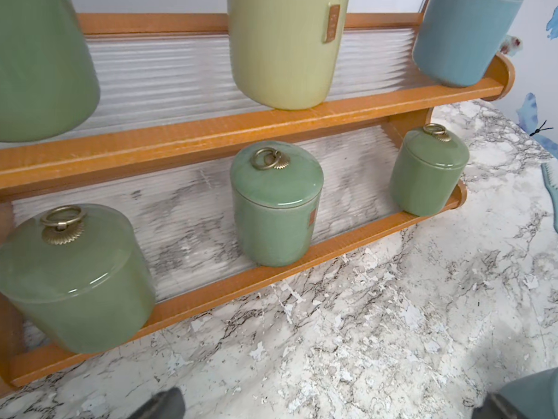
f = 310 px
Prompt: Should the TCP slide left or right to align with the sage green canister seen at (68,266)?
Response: To grasp the sage green canister seen at (68,266), the jaws have to slide left.

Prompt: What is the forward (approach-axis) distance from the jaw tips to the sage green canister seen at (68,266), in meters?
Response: Along the tool axis, the sage green canister seen at (68,266) sits beyond the tool tip by 0.094 m.

